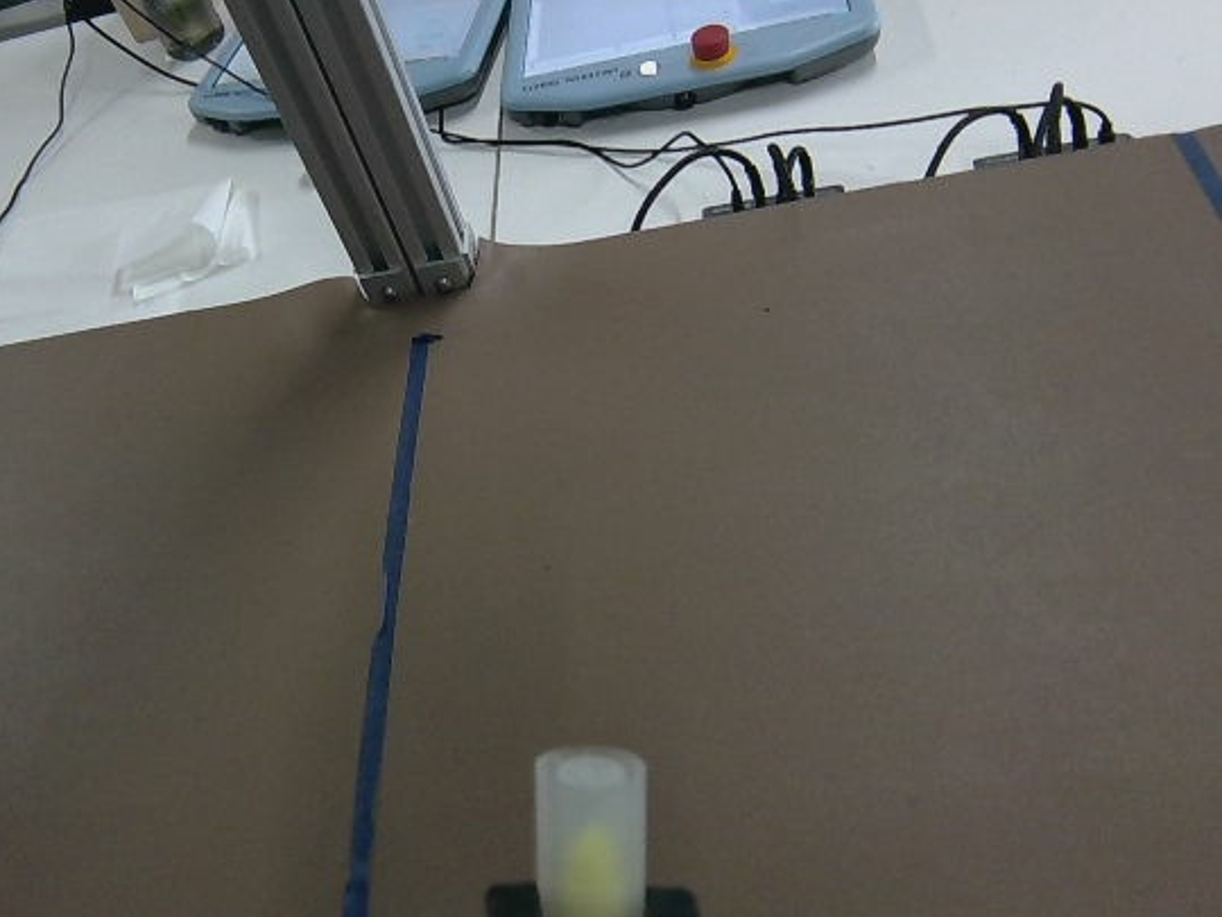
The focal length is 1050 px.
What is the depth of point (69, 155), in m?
1.055
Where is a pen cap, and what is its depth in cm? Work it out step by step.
Location: (591, 786)
Edge pixels: (537, 841), (643, 841)
Size in the image = 643 - 537 = 106 px
Physical size ≈ 1.5 cm
Distance = focal length · physical size / size in the image = 1050 · 1.5 / 106 = 14.9 cm
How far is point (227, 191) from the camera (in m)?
0.908
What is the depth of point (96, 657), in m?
0.496
